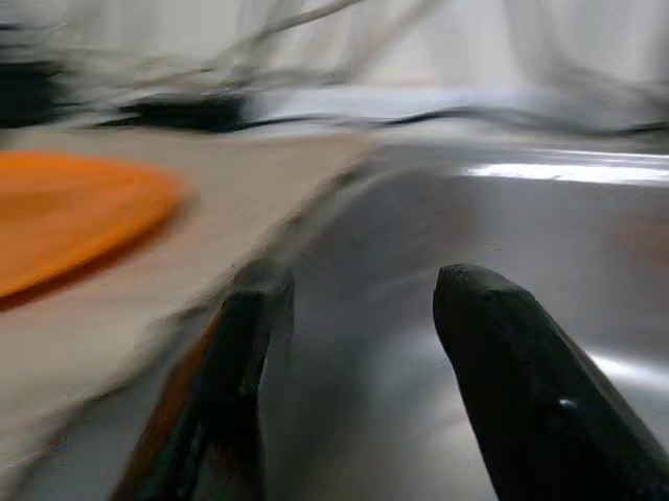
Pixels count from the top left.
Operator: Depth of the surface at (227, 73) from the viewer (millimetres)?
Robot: 477 mm.
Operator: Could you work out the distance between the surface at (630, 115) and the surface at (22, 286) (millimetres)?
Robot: 438 mm.
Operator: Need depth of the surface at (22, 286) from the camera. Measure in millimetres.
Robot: 157 mm.
